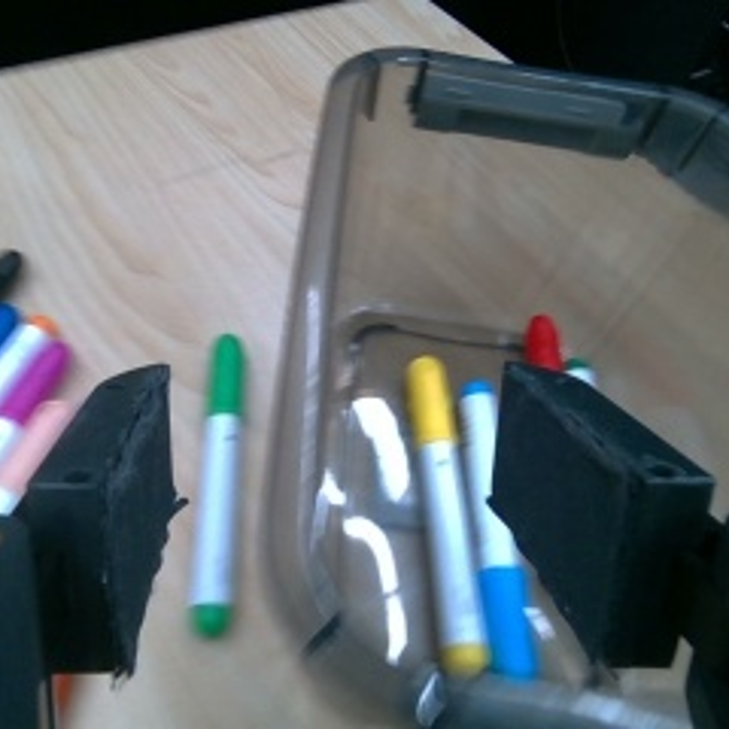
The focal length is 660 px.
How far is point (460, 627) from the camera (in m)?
0.234
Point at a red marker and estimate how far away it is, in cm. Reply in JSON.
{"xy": [542, 332], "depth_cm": 31.9}
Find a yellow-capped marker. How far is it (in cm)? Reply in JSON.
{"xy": [460, 630], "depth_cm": 23.4}
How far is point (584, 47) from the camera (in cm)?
144.4
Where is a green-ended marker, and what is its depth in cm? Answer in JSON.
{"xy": [220, 481], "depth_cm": 26.5}
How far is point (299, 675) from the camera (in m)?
0.238
